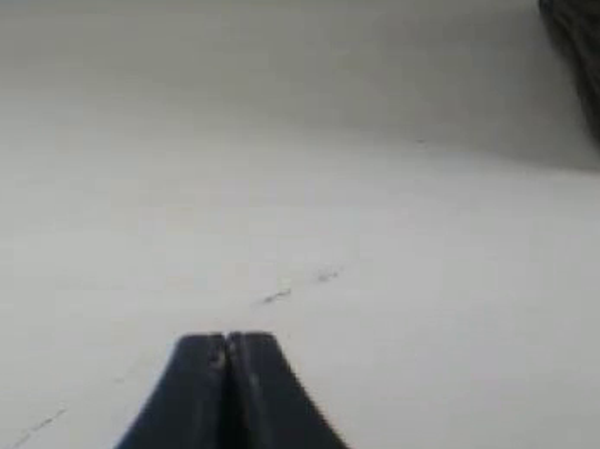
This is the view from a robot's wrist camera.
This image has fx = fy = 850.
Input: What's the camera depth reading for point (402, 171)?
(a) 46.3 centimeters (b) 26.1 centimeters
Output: a
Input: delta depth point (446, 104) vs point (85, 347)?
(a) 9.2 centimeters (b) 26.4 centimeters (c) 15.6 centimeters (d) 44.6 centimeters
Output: c
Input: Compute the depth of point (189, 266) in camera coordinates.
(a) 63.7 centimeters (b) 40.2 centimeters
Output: b
